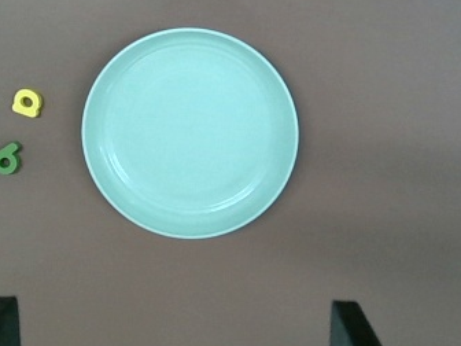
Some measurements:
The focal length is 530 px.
Sweeping upward from the bottom border of the picture, would the olive letter at x=6, y=158 be reached after the yellow letter at x=26, y=102? Answer in JSON. Answer: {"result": "no"}
If every pixel's y were replaced by height minus y, which side would the olive letter at x=6, y=158 land on, left or right? Answer in JSON. Answer: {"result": "left"}
Which way, right or left, should the robot turn its wrist to bring the olive letter at x=6, y=158 to the middle of the picture? Answer in JSON. Answer: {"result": "left"}
